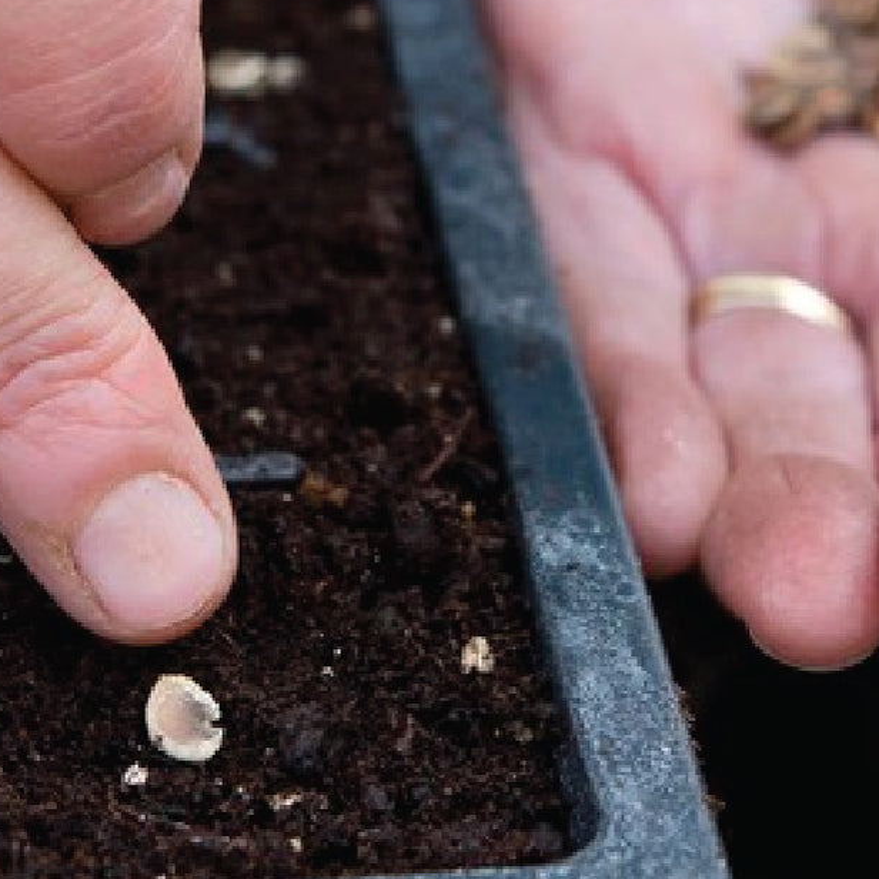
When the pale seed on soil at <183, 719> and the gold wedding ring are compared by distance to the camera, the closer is the pale seed on soil.
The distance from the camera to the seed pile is 42.7 cm.
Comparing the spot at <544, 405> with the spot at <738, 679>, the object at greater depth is the spot at <738, 679>.
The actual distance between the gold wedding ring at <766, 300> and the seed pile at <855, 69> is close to 4.6 cm.
